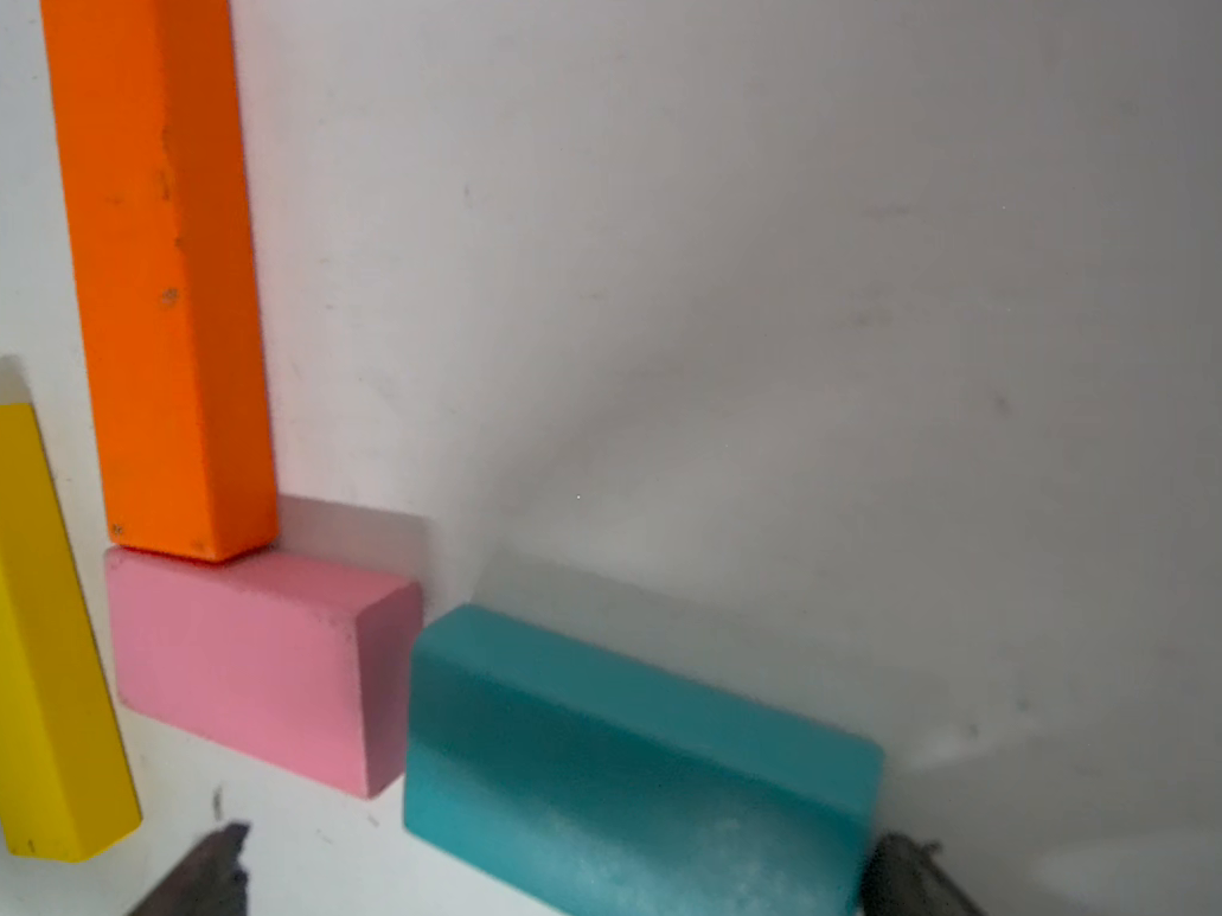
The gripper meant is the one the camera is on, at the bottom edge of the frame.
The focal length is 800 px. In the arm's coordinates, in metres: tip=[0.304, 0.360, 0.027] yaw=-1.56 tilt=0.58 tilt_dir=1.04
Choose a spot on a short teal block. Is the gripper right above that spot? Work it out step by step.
Short teal block: at (640, 800)
Where the gripper would land: (576, 881)
Gap right in the picture ≈ 0.007 m
Gap up in the picture ≈ 0.012 m
Picture right, in the arm's axes = (cos(yaw), sin(yaw)) = (cos(-1.56), sin(-1.56)) = (0.011, -1.000)
Picture up, in the arm's axes = (-sin(yaw), cos(yaw)) = (1.000, 0.011)
Move = gap right × picture right + gap up × picture up = 0.007 × (0.011, -1.000) + 0.012 × (1.000, 0.011) = (0.012, -0.007) m
Goal = tip + move = (0.304, 0.360) + (0.012, -0.007) = (0.316, 0.353) m
Length of the move = √(0.012² + (-0.007)²) = 0.014 m
Lined up (within 0.02 m)? 0.014 < 0.02, so yes
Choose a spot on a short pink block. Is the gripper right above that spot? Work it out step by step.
Short pink block: at (255, 673)
Where the gripper would land: (576, 881)
Gap right in the picture ≈ -0.056 m
Gap up in the picture ≈ 0.011 m
Picture right, in the arm's axes = (cos(yaw), sin(yaw)) = (cos(-1.56), sin(-1.56)) = (0.011, -1.000)
Picture up, in the arm's axes = (-sin(yaw), cos(yaw)) = (1.000, 0.011)
Move = gap right × picture right + gap up × picture up = -0.056 × (0.011, -1.000) + 0.011 × (1.000, 0.011) = (0.010, 0.056) m
Goal = tip + move = (0.304, 0.360) + (0.010, 0.056) = (0.314, 0.416) m
Length of the move = √(0.010² + 0.056²) = 0.057 m
Lined up (within 0.02 m)? 0.057 ≥ 0.02, so no
